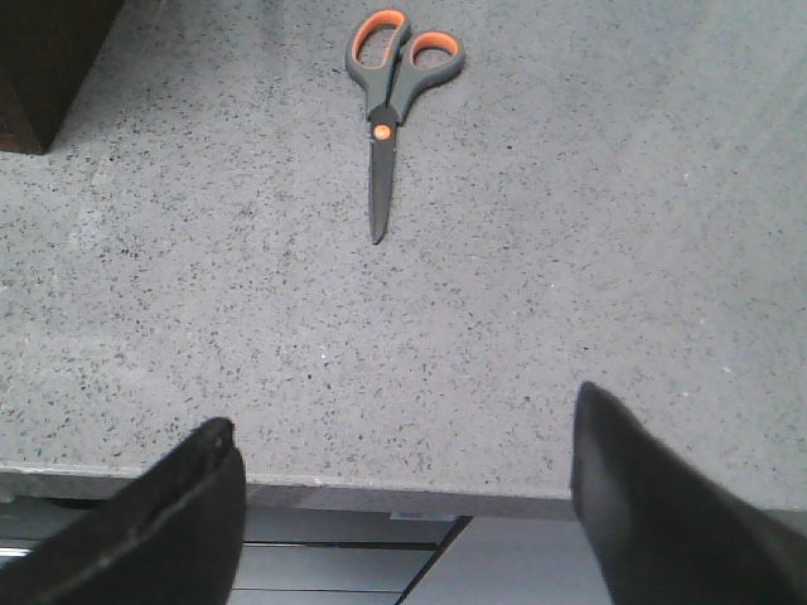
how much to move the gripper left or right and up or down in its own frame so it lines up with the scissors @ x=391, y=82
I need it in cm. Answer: left by 1.1 cm and up by 5.4 cm
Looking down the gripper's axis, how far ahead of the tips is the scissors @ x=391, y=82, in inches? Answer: 12.9 in
